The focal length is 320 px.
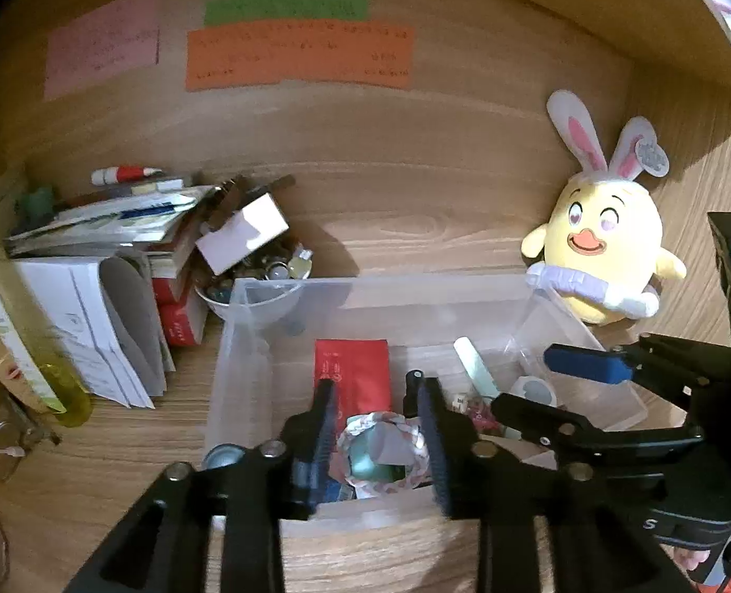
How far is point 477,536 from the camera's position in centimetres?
15.2

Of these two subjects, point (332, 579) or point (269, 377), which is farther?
point (269, 377)

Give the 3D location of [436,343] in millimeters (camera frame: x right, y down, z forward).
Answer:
(64, 43, 287)

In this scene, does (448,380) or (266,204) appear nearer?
(266,204)

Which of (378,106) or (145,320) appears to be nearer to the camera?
(145,320)

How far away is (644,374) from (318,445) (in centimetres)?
16.8

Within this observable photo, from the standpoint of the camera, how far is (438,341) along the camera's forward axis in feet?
0.940

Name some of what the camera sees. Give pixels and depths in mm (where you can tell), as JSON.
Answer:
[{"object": "small white box", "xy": [243, 233], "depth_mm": 238}, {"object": "pale green tube", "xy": [477, 372], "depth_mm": 249}, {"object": "red packet", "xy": [351, 372], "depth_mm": 223}, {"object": "clear plastic bin", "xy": [254, 303]}]

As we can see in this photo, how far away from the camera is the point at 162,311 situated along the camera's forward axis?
0.730 feet

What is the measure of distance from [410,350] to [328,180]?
0.180m

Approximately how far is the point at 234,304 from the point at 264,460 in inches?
5.57

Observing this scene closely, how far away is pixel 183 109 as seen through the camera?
0.733 ft

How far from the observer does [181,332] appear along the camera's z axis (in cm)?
23.7

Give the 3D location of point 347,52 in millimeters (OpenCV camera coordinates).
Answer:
(-19, -219, 229)

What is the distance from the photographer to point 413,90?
10.29 inches

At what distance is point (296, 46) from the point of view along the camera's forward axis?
0.216 metres

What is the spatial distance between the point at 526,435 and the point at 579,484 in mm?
77

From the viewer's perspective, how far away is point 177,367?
0.802 ft
